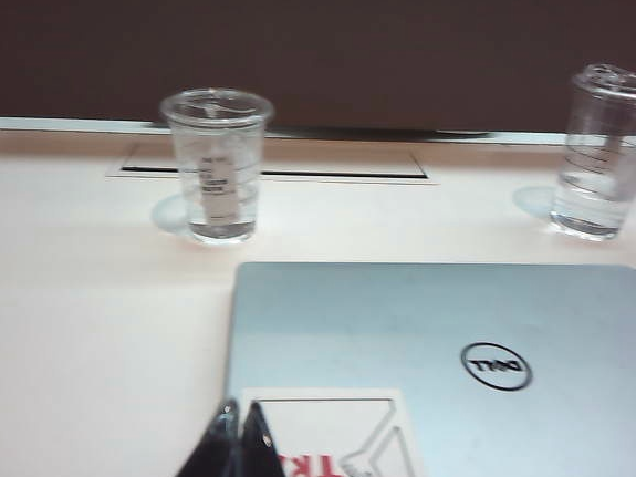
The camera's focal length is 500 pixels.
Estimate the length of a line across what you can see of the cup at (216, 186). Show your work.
Physical span ≈ 13.9 cm
Opposite edges: (216, 89), (216, 242)
Apparent span = 242 - 89 = 153 px
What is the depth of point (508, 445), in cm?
26.1
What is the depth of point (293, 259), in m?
0.45
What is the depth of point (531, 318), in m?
0.35
